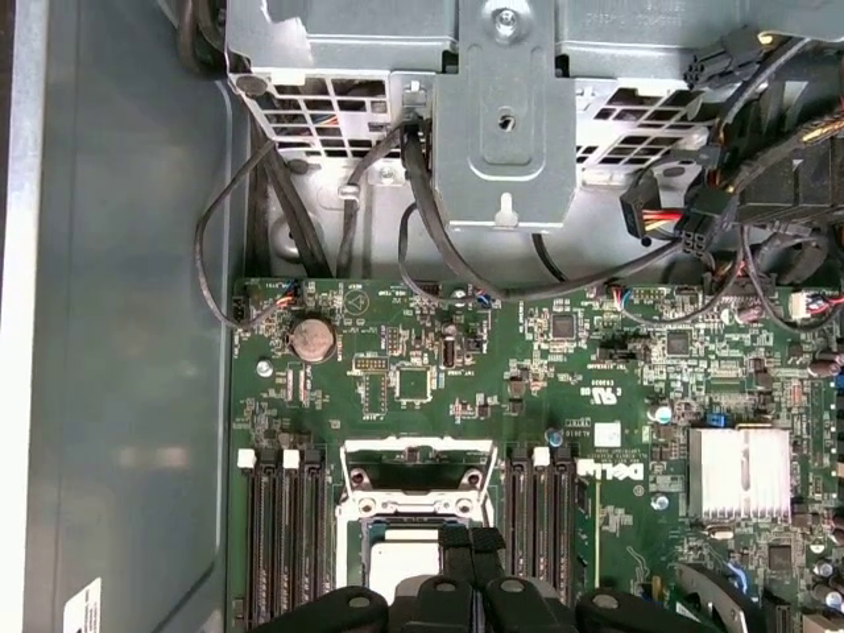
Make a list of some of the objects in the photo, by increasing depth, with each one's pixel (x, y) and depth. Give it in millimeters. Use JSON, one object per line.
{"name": "black cable", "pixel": [791, 48], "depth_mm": 168}
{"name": "black cable connector", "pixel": [737, 54], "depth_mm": 168}
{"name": "black cable connector", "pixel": [711, 211], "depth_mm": 172}
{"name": "gray metal bracket", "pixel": [504, 140], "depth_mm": 178}
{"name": "black cable", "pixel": [189, 37], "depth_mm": 186}
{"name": "black cable", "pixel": [381, 149], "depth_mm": 240}
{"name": "black cable", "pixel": [267, 148], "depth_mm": 244}
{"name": "silver heat sink", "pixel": [735, 475], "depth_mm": 246}
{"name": "black memory slot", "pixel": [261, 484], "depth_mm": 247}
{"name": "black memory slot", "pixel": [313, 546], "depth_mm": 249}
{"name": "black cable", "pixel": [752, 272], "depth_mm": 250}
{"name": "black memory slot", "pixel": [562, 528], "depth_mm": 250}
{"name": "black memory slot", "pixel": [543, 488], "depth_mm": 251}
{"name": "green motherboard", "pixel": [604, 449], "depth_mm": 256}
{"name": "black cable", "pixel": [537, 239], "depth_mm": 263}
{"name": "black cable", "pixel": [311, 253], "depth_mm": 266}

